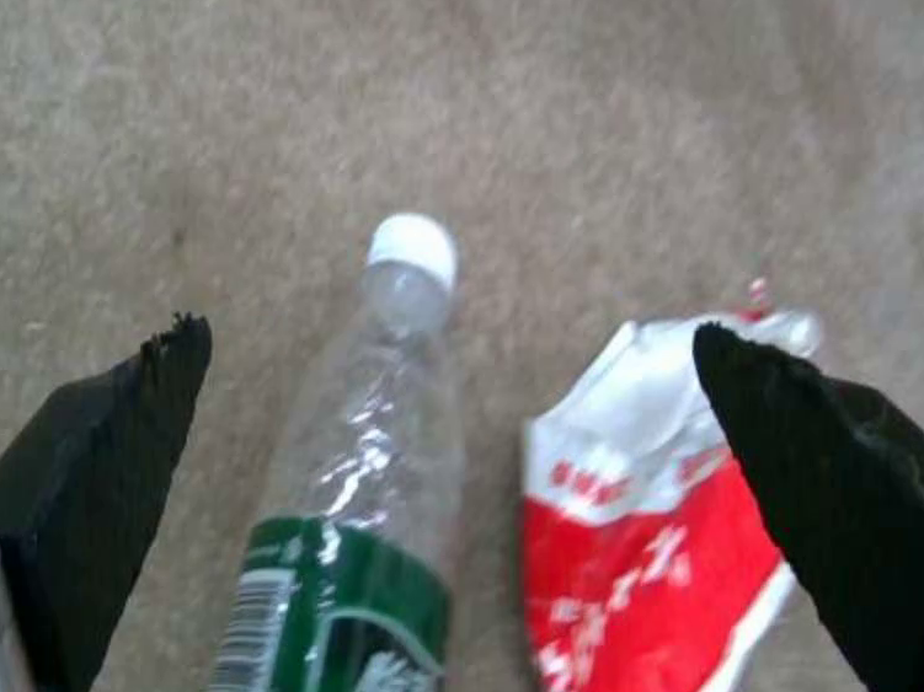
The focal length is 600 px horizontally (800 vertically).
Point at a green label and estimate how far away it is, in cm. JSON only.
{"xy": [334, 639], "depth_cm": 14.0}
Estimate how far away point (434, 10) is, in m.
0.295
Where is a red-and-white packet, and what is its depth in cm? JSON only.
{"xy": [658, 578], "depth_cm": 21.1}
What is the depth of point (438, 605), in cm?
16.0
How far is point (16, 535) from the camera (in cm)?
6.8
